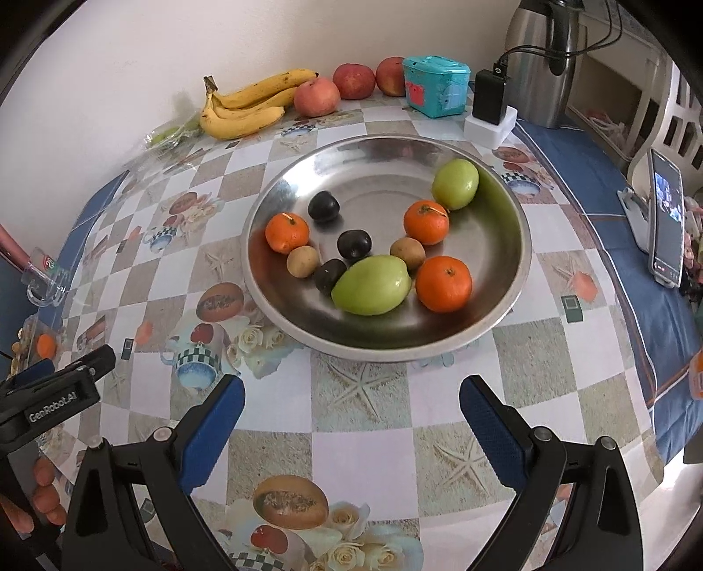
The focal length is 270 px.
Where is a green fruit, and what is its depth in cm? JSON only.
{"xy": [374, 286], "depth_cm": 16.9}
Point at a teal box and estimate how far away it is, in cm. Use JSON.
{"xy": [435, 80], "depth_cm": 25.0}
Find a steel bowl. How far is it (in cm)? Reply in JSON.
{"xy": [377, 175], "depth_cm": 25.8}
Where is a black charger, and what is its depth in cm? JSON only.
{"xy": [489, 90], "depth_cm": 20.7}
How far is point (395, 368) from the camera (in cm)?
17.6
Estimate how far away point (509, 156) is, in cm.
25.7
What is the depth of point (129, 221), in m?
0.33
